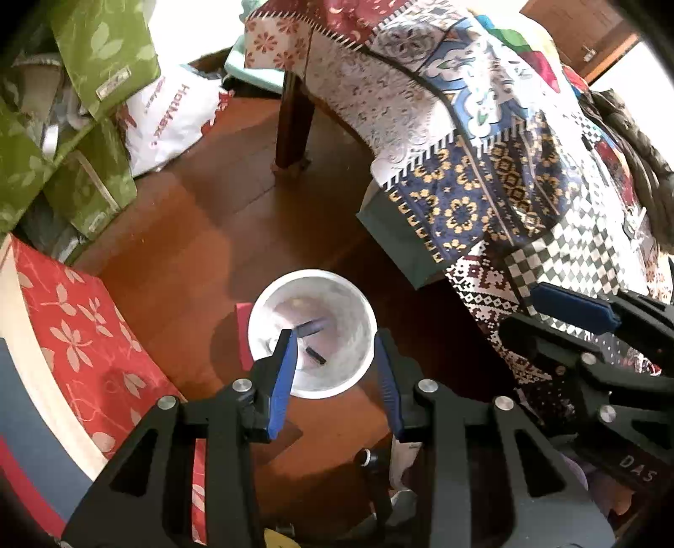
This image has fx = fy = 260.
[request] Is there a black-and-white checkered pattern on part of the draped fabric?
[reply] Yes, part of the fabric has a black-and-white checkered pattern.
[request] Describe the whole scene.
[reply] A black gripper with blue pads is held above a reddish-brown floor, where a round white container has a couple of small items inside. A patchwork fabric with many patterns hangs down on the right. Green leaf-patterned containers, a white bag and a red leaf-patterned item are on the left.
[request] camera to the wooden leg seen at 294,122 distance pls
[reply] 45.5 centimeters.
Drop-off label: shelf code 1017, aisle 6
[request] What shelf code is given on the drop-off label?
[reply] 1017
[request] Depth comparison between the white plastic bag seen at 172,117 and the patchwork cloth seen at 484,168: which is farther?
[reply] The white plastic bag.
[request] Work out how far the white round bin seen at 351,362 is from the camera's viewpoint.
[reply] 39.8 centimeters.
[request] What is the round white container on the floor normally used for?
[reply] Holding things
